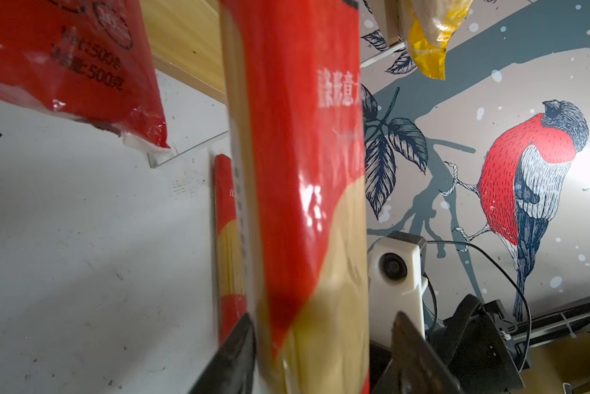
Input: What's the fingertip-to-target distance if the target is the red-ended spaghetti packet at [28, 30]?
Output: Something like 13.4 centimeters.
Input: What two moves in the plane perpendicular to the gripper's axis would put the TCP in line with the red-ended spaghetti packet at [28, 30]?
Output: Go 9.8 centimeters to the left and 7.9 centimeters up.
